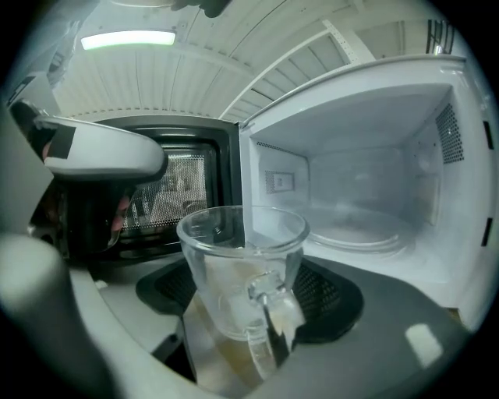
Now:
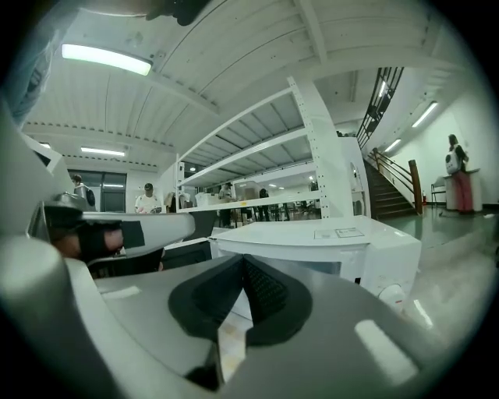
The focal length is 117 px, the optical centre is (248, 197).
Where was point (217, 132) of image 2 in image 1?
[251, 85]
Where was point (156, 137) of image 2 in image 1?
[192, 106]
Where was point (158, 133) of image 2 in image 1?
[194, 102]
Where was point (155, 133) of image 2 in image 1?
[191, 103]
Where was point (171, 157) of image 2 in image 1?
hidden
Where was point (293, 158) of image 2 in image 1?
hidden
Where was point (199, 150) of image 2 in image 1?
[237, 109]
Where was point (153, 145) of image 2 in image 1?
[190, 115]
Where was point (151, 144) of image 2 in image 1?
[188, 114]
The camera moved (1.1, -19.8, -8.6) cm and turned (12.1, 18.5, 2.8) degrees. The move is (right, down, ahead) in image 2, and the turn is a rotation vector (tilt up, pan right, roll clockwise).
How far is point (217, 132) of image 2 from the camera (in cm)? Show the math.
Same point in image 1: (251, 85)
Lens distortion: too large to triangulate
Estimated depth ≈ 116.2 cm
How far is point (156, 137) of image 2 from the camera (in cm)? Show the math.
Same point in image 1: (192, 106)
Lens distortion: too large to triangulate
Estimated depth ≈ 229.7 cm
